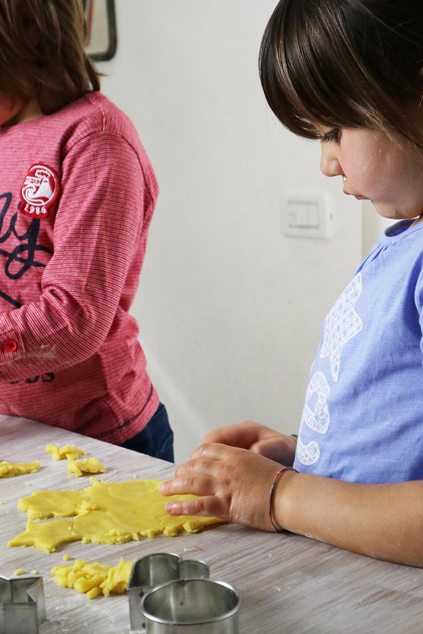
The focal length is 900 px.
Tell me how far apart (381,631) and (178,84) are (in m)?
1.83

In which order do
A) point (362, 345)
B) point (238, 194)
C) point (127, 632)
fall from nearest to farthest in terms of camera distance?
point (127, 632) < point (362, 345) < point (238, 194)

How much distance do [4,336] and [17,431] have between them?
0.13 m

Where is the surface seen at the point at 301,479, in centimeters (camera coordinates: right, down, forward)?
(8, 14, 77)

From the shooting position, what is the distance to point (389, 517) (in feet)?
2.28

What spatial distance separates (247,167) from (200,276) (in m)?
0.34

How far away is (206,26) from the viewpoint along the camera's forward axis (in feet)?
7.01

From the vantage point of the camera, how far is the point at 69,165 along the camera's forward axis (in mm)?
1133

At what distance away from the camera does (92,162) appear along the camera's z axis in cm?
112

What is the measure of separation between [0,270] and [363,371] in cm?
60

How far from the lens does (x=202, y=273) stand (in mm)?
2313

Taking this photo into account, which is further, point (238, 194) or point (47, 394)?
point (238, 194)

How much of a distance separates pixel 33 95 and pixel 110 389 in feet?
1.36

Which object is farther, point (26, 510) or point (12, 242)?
point (12, 242)

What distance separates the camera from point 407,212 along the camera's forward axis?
0.78m

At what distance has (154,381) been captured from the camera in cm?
250

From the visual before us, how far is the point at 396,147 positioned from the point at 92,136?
516 millimetres

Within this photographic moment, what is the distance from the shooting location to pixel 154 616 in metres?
0.62

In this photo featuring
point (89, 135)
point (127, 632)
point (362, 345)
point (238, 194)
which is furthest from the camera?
point (238, 194)

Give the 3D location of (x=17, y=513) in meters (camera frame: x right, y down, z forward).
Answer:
(-0.18, 0.19, 0.85)

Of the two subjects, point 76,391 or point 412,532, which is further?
point 76,391

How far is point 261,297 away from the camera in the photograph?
216 centimetres

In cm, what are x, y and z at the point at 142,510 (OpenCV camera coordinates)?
(-6, 18, 83)
